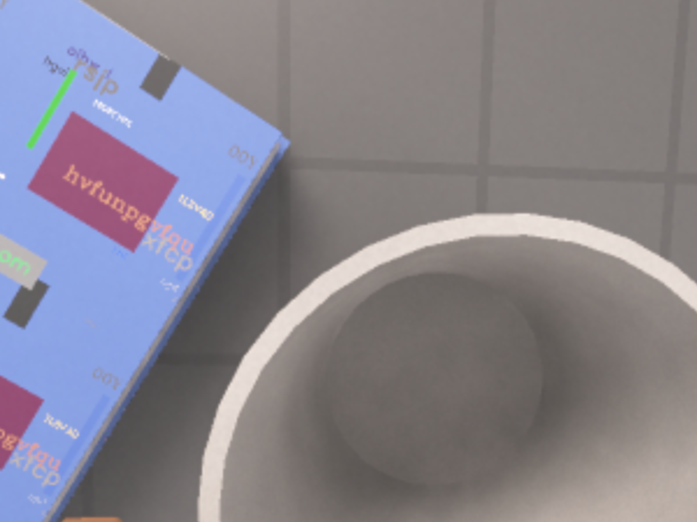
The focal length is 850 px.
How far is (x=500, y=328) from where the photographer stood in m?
0.22

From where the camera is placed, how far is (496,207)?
223 mm

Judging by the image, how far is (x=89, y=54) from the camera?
0.625 ft

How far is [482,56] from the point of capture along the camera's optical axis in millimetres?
221

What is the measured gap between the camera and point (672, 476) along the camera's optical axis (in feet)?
0.50

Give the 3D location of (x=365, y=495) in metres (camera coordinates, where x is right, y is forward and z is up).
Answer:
(0.004, 0.206, -0.058)

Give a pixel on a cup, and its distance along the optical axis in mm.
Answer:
[491, 495], 211 mm

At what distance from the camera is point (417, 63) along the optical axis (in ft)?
0.72

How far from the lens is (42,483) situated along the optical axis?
197 millimetres

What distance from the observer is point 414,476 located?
22.4 cm
